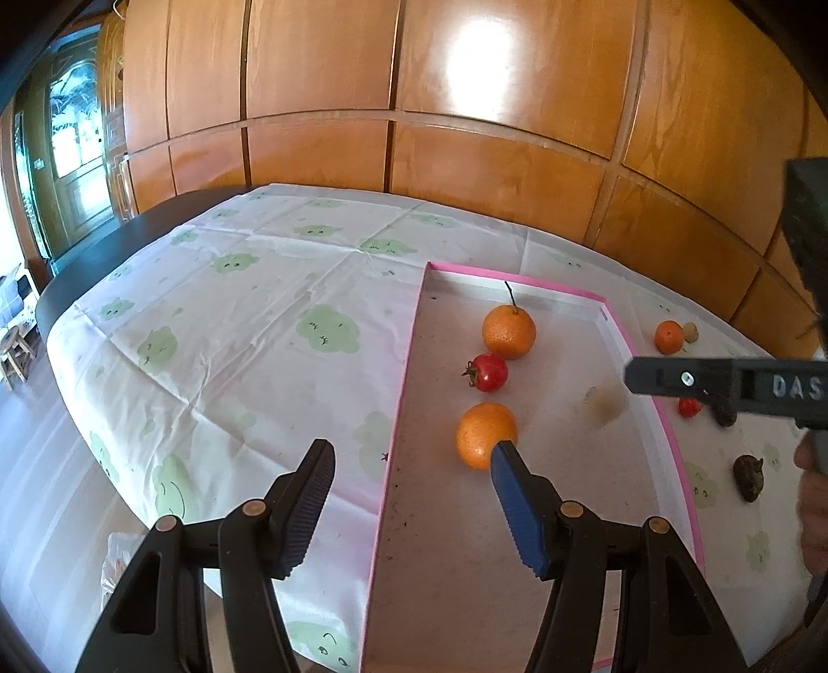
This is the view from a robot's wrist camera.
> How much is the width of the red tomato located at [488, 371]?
0.028 m
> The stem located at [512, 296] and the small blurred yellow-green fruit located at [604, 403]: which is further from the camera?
The stem
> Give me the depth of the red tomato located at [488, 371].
0.196 m
